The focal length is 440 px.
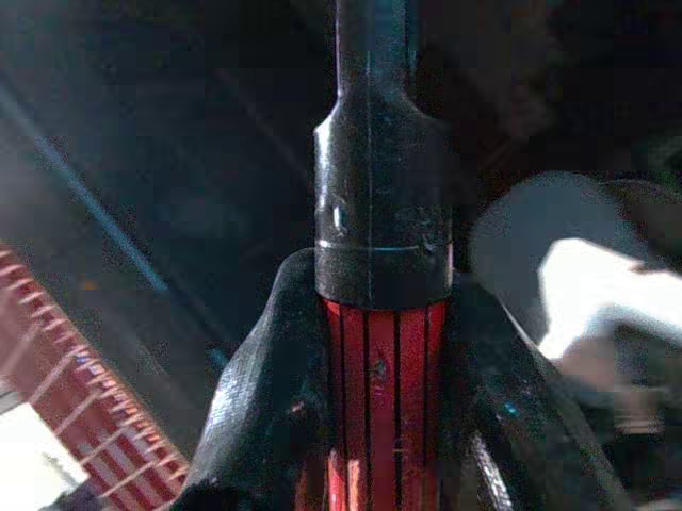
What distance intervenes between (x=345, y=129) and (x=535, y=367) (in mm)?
44

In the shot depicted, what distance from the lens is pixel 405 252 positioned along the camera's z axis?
0.209 feet

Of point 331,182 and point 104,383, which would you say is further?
point 104,383

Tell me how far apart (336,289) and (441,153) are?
0.085ft

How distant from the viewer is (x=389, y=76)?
0.205ft

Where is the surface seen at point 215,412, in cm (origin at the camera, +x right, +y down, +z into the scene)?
(-1.8, 2.2, 6.0)

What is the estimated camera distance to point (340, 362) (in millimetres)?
69

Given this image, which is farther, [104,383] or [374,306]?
[104,383]

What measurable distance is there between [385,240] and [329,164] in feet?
0.05

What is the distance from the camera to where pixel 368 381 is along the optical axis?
69 mm

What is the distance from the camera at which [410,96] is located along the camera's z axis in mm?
64

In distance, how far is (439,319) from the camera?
2.70 inches

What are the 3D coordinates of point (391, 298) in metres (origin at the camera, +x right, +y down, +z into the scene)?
(0.007, 0.006, 0.064)

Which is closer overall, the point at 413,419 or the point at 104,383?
the point at 413,419

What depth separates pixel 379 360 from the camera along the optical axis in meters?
0.07

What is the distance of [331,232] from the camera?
66mm

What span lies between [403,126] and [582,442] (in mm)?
49

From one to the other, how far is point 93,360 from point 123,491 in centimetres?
15.5

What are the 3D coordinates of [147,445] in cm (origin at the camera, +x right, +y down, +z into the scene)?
(-21.1, 20.1, 45.8)

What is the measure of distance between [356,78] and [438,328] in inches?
1.59

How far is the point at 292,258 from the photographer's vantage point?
83mm
